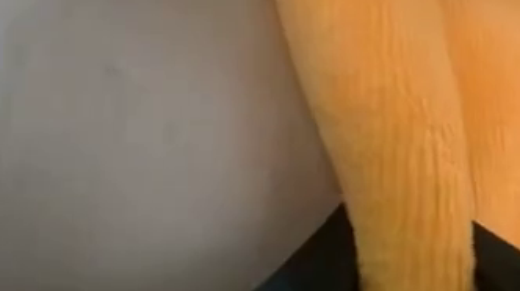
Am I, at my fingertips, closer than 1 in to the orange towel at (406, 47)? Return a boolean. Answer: false
